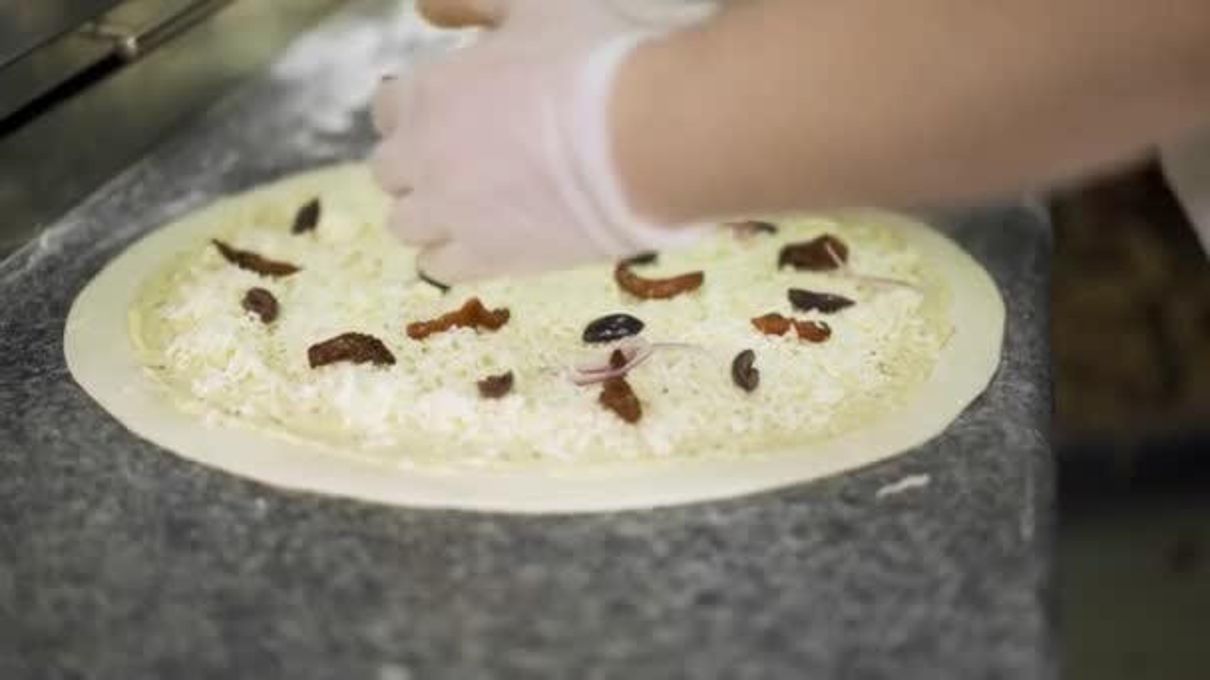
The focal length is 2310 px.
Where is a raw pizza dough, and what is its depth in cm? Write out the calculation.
Position in the image: (550, 420)
Edge pixels: (72, 356), (996, 364)
Span in pixels = √((996 − 72)² + (364 − 356)²) = 924 px
Actual span ≈ 32.1 cm
Depth = focal length × actual span ÷ span in pixels = 2310 × 32.1 ÷ 924 = 80.2 cm
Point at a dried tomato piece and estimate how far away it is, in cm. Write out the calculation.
Position in the image: (460, 321)
Edge pixels: (408, 331), (508, 311)
Span in pixels = √((508 − 408)² + (331 − 311)²) = 102 px
Actual span ≈ 3.7 cm
Depth = focal length × actual span ÷ span in pixels = 2310 × 3.7 ÷ 102 = 83.8 cm
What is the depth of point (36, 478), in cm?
76.0
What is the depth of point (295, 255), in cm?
90.9
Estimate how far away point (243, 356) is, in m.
0.81
